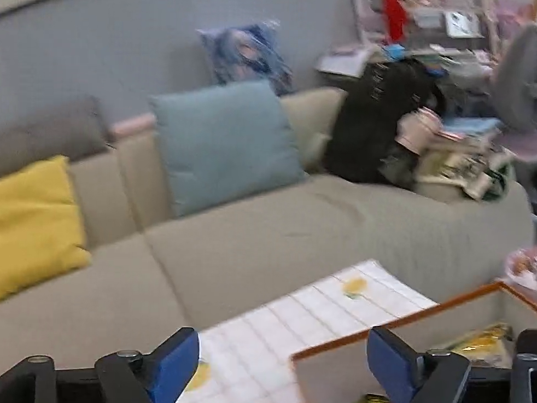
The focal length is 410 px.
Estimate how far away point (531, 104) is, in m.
1.131
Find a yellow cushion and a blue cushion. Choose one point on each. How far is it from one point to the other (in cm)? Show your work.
Yellow cushion: pixel (21, 234), depth ~ 97.3 cm
Blue cushion: pixel (227, 142), depth ~ 126.0 cm
Difference in the image plane ~ 62.8 cm
Depth difference = 126.0 - 97.3 = 28.7 cm
Straight-line distance = sqrt(difference in the image plane**2 + depth difference**2) = sqrt(62.8**2 + 28.7**2) = 69.0 cm
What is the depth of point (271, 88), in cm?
139.3
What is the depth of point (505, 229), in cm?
102.7
